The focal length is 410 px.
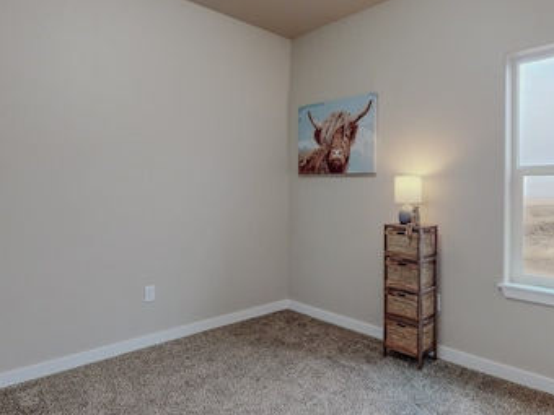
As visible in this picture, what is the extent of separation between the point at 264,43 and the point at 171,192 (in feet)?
5.55

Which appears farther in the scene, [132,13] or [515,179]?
[132,13]

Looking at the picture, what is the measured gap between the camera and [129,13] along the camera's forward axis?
2.99 metres

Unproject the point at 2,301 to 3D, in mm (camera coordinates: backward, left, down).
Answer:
(-2609, 1621, 555)

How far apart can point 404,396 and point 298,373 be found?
0.67m

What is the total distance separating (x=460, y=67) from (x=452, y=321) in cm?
175

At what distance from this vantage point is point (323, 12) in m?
3.34

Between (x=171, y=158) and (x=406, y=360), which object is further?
(x=171, y=158)

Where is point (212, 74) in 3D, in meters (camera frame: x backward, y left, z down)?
(-3.46, 0.53, -1.15)

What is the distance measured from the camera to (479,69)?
8.33 ft

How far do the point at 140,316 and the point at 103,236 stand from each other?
66 cm

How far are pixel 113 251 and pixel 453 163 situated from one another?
8.13 feet

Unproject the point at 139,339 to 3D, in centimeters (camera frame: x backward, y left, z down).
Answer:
(-313, 99, 96)

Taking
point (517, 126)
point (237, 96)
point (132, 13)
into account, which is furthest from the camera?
point (237, 96)

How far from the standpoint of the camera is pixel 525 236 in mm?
2453

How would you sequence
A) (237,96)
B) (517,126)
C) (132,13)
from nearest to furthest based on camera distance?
1. (517,126)
2. (132,13)
3. (237,96)

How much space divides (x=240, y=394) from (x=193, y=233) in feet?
4.63

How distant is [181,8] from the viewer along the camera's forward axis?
3252mm

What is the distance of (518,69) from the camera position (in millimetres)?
2440

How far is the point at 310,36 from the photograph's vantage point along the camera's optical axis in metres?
3.77

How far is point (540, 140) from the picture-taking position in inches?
93.6

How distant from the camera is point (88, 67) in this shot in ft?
9.32

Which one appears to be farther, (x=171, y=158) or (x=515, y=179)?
(x=171, y=158)
